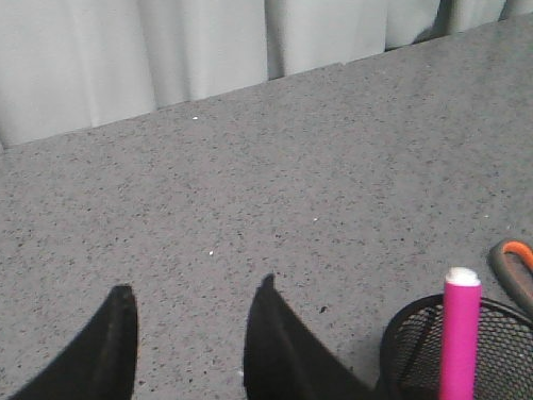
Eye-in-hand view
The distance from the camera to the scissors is 393 millimeters.
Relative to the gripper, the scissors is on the right.
